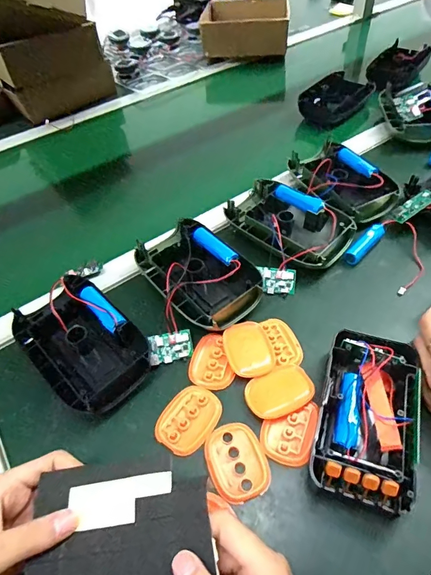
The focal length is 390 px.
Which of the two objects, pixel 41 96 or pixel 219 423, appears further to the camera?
pixel 41 96

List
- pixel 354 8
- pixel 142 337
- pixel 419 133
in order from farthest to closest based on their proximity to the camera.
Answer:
pixel 354 8, pixel 419 133, pixel 142 337

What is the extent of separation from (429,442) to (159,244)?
35.3cm

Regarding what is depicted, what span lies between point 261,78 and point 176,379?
0.874 meters

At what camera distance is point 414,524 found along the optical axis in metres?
0.297

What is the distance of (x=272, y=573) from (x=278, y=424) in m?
0.126

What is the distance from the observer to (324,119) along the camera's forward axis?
2.314 feet

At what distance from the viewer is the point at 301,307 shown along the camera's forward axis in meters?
0.441

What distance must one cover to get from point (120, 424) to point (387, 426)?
236 mm

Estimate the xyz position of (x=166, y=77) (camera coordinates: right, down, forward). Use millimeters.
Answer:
(-108, -473, 868)

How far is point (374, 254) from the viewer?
1.571 ft

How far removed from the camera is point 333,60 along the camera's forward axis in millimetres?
1107

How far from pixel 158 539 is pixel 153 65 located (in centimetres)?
96.6

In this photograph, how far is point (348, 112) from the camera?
711 mm

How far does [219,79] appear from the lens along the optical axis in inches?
37.21

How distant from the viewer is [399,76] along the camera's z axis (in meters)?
0.762

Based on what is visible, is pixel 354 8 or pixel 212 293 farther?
pixel 354 8

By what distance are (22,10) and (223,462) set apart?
2.537 ft

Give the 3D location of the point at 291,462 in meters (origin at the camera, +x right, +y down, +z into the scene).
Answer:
(0.065, 0.148, 0.329)

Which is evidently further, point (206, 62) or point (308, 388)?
point (206, 62)

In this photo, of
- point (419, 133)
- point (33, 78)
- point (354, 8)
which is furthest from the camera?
point (354, 8)

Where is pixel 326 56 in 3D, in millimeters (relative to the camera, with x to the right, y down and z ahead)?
(316, -651, 1080)

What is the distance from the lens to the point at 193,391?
37.3cm
